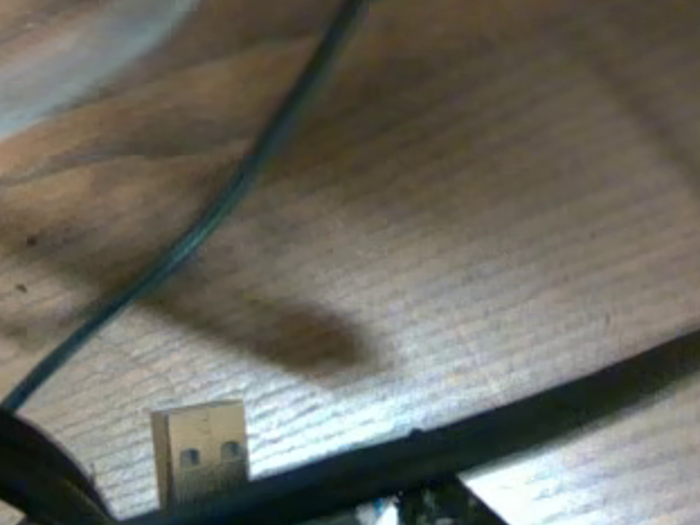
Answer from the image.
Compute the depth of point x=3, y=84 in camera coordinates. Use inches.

roughly 7.1 inches

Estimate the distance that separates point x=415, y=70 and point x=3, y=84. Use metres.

roughly 0.105 metres

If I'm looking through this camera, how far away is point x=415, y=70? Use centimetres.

roughly 17.7 centimetres

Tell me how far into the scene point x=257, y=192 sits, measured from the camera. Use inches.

roughly 7.1 inches

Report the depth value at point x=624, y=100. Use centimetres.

roughly 17.6 centimetres

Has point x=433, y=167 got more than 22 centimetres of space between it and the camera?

nope

